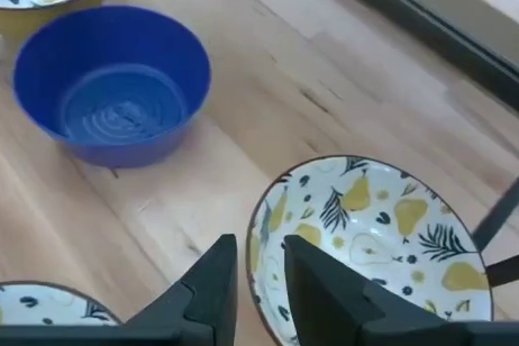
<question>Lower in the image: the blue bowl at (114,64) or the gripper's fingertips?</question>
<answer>the gripper's fingertips</answer>
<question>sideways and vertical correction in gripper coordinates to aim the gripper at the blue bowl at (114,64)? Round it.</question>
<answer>left 10 centimeters, up 4 centimeters</answer>
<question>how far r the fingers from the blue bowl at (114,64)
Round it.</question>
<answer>22 centimeters</answer>
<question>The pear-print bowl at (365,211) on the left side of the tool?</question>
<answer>nope</answer>
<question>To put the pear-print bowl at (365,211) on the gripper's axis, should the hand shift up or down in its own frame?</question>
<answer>down</answer>
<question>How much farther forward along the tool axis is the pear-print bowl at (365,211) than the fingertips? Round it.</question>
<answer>10 centimeters</answer>
